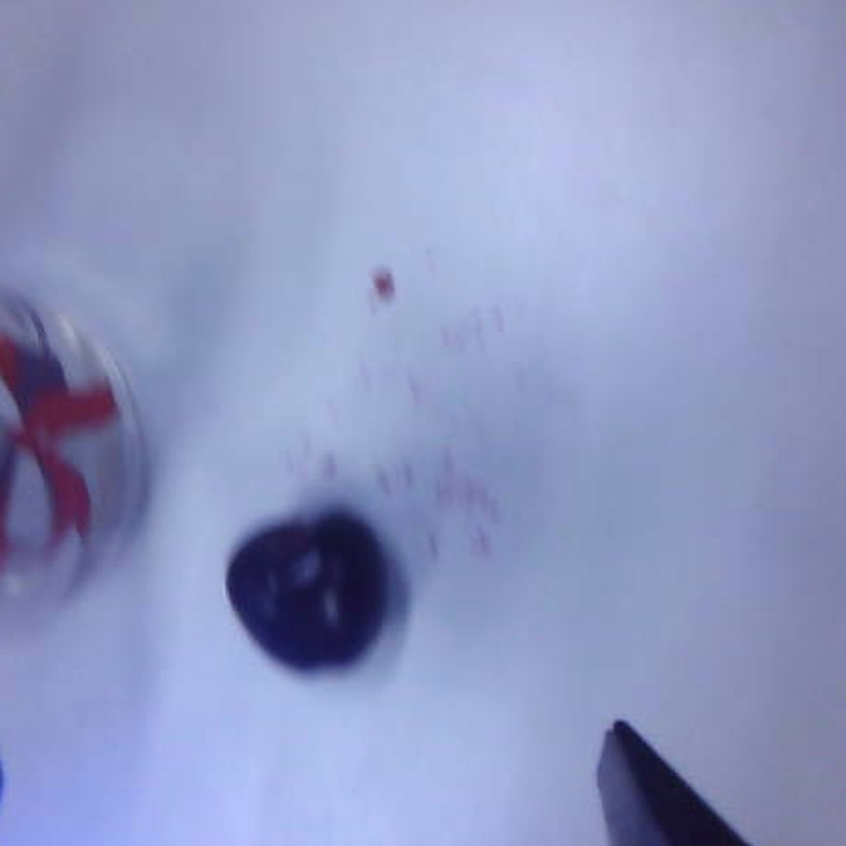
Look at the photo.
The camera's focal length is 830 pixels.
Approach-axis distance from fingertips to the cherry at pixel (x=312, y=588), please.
4.4 cm forward.
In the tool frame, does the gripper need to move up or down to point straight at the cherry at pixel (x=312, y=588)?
Down.
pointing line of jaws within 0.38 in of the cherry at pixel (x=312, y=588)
No
